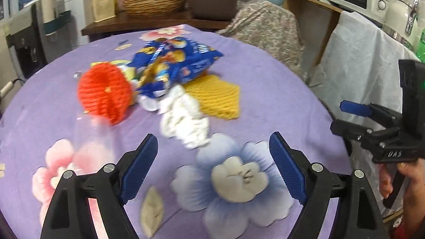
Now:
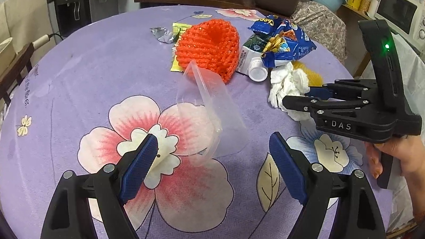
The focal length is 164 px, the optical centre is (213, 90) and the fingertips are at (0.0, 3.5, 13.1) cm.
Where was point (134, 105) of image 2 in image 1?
[59, 147]
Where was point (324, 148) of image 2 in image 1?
[226, 174]
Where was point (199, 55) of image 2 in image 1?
[92, 100]
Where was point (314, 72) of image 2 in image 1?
[229, 84]
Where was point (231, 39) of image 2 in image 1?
[113, 78]
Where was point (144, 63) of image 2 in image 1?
[68, 108]
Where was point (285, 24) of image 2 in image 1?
[161, 49]
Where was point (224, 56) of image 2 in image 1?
[112, 95]
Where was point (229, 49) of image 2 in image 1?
[116, 87]
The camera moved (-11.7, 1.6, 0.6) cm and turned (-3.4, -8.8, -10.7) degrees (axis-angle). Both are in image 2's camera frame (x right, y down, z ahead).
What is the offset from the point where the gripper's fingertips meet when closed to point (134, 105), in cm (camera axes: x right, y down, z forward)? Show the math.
In image 1: (59, 147)
Lens distortion: too large to triangulate
Estimated depth ≈ 17.6 cm
Right of the camera ≈ -9.4 cm
Down from the camera ≈ 1.7 cm
From the fingertips = (right, down, depth) - fingertips = (-9.4, 1.7, 17.6) - (0.0, 3.5, 13.1) = (-9.4, -1.8, 4.5) cm
Is that point where the fingertips would close? no
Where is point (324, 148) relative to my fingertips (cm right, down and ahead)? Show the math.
In image 1: (226, 174)
Lens distortion: too large to triangulate
Estimated depth ≈ 16.4 cm
Right of the camera ≈ 14.1 cm
Down from the camera ≈ 7.4 cm
From the fingertips = (right, down, depth) - fingertips = (14.1, 7.4, 16.4) - (0.0, 3.5, 13.1) = (14.1, 3.9, 3.3) cm
Is that point where the fingertips would close? no
